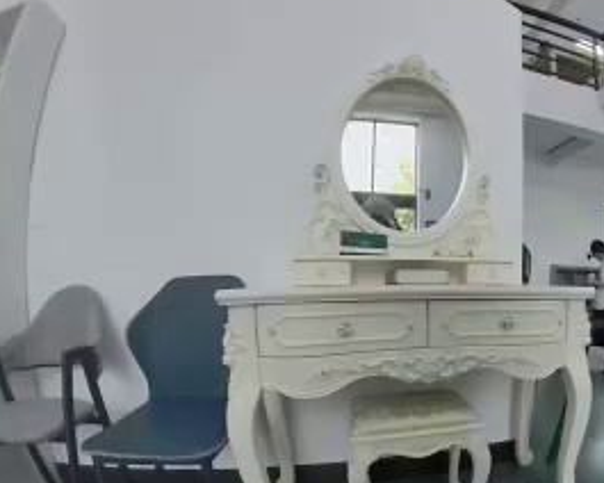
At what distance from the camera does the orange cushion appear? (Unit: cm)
Not in view.
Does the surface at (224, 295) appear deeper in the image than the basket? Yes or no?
Not visible.
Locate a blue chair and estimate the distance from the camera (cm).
(183, 374), 101.9 cm
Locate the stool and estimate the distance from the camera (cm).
(415, 422), 68.2 cm
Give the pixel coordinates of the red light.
Red light not visible.
